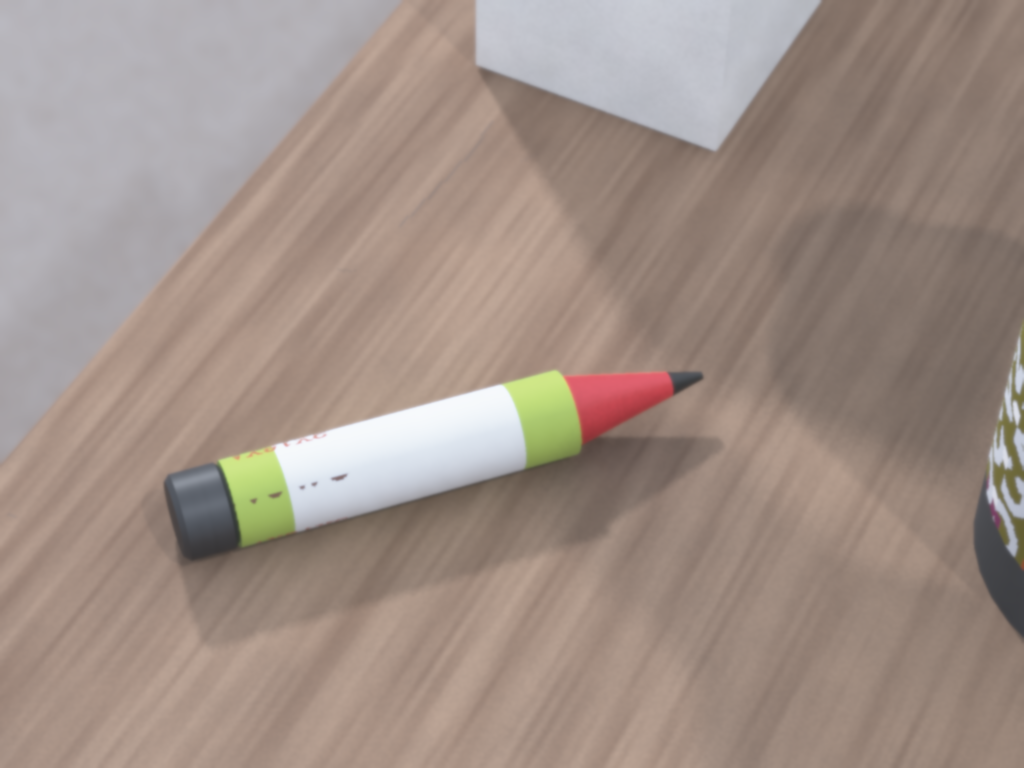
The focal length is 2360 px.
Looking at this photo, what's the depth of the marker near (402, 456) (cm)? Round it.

about 41 cm

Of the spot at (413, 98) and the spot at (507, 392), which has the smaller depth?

the spot at (507, 392)

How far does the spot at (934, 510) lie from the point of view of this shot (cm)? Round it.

about 42 cm

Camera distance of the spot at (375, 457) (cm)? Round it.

about 41 cm

